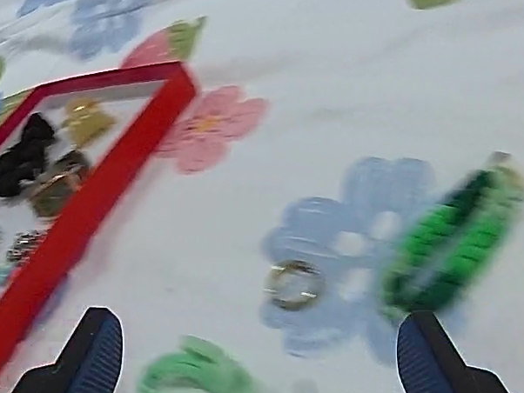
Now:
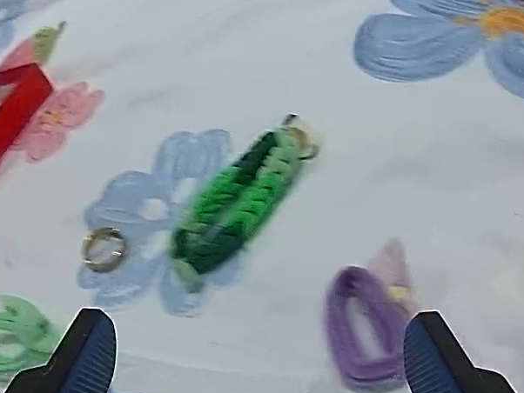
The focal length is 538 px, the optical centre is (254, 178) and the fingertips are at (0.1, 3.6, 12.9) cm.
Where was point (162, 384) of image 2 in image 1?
out of view
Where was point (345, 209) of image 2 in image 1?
out of view
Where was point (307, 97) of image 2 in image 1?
[510, 133]
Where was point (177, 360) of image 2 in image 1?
out of view
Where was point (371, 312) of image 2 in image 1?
out of view
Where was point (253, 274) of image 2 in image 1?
[478, 327]
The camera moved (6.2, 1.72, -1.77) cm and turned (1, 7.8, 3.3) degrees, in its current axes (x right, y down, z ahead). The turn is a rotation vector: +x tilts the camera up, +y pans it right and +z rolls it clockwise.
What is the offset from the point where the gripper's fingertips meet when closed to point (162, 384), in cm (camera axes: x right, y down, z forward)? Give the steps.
In image 1: out of view, so can't triangulate
Estimated depth ≈ 19.0 cm
Right of the camera ≈ -3.5 cm
Down from the camera ≈ 7.8 cm
Offset = (right, down, depth) - fingertips = (-3.5, 7.8, 19.0) - (0.1, 3.6, 12.9) = (-3.6, 4.2, 6.1) cm
Would the fingertips close on that exact spot? no
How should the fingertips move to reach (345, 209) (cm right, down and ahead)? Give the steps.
In image 1: out of view, so can't triangulate
Estimated depth ≈ 22.0 cm
Right of the camera = (x - centre x) · depth / focal length = (345 - 254) · 22.0 / 538 = 3.7 cm
Down from the camera = (y - centre y) · depth / focal length = (209 - 178) · 22.0 / 538 = 1.3 cm
Offset = (right, down, depth) - fingertips = (3.7, 1.3, 22.0) - (0.1, 3.6, 12.9) = (3.6, -2.3, 9.1) cm
Would the fingertips close on that exact spot? no
